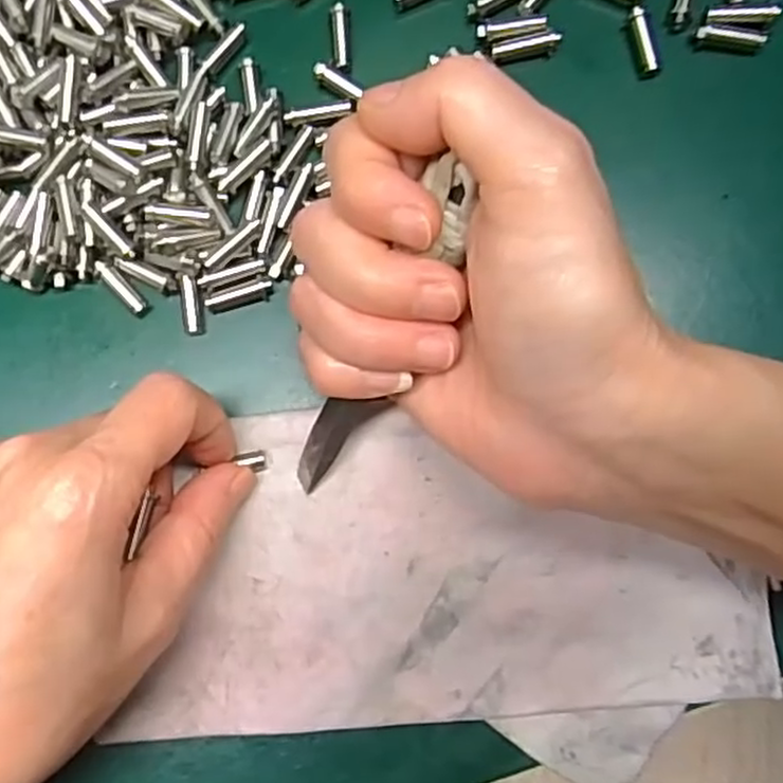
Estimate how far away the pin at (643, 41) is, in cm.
23.6
